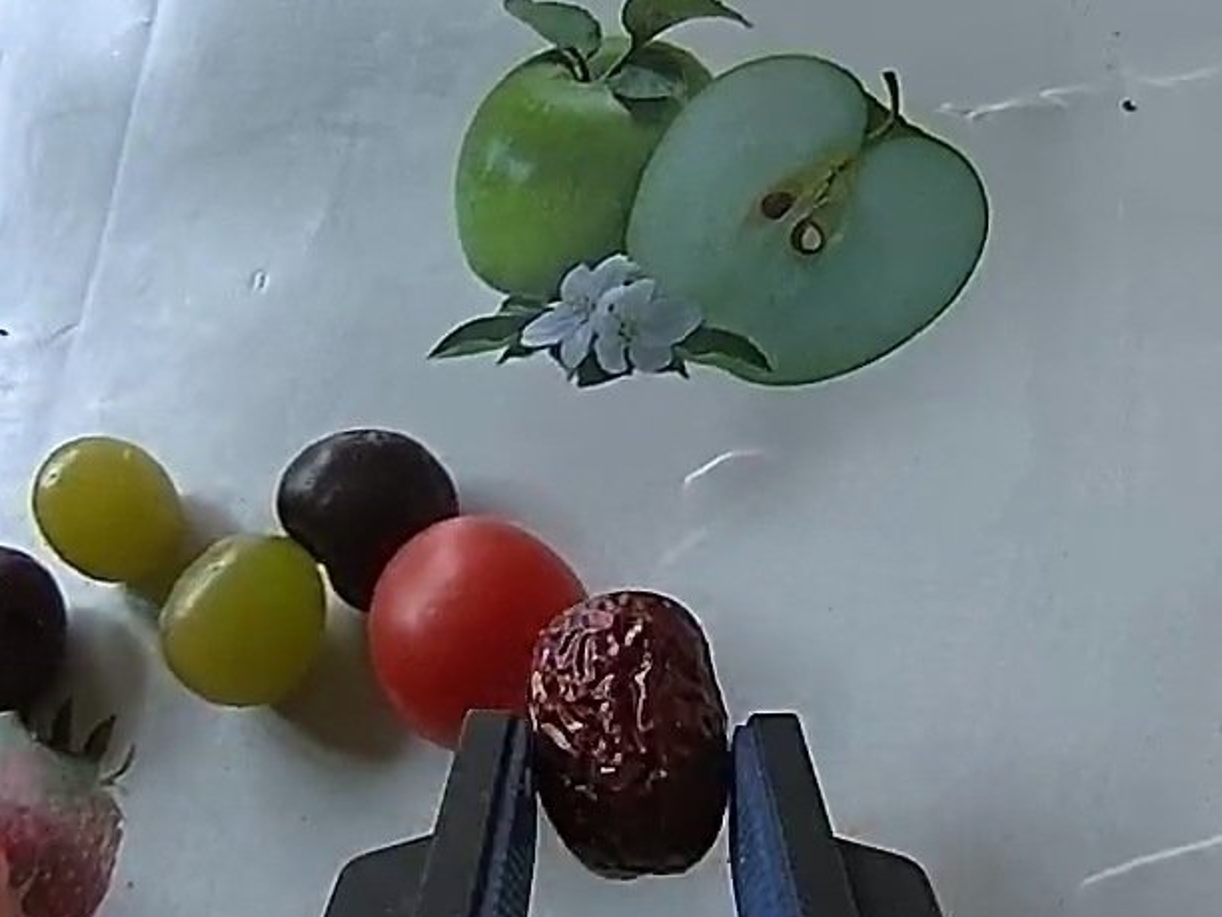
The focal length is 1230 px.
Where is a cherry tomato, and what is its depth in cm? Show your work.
Pixel: (462, 604)
Endpoints: (406, 723), (512, 525)
Size in the image = sqrt((512 - 406)^2 + (723 - 525)^2) = 225 px
Actual size: about 3.0 cm
Distance from the camera = focal length * actual size / size in the image = 1230 * 3.0 / 225 = 16.4 cm
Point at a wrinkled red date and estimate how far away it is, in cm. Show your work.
Pixel: (627, 702)
Endpoints: (627, 592), (627, 876)
Size in the image = 876 - 592 = 284 px
Actual size: about 2.9 cm
Distance from the camera = focal length * actual size / size in the image = 1230 * 2.9 / 284 = 12.6 cm
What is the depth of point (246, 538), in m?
0.173
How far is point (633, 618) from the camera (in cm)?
12.6
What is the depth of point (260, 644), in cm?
16.9
